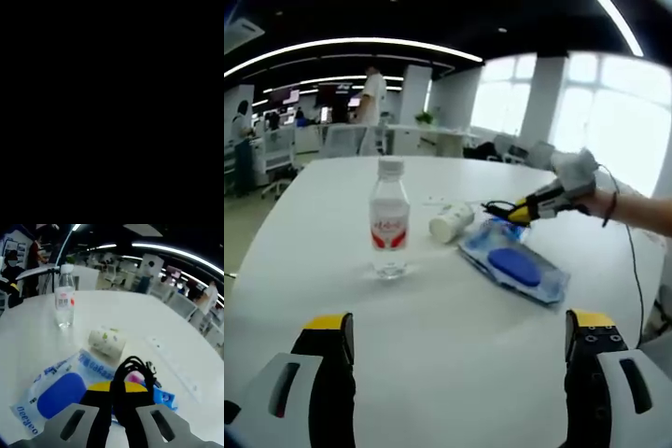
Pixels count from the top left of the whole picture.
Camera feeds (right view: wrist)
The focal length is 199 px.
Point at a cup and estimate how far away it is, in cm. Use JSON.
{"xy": [450, 222], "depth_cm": 37.1}
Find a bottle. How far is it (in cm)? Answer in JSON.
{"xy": [389, 224], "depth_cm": 23.3}
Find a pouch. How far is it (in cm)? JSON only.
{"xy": [512, 266], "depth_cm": 34.6}
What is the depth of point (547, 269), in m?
0.36
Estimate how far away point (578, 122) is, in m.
2.00
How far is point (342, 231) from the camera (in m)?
0.37
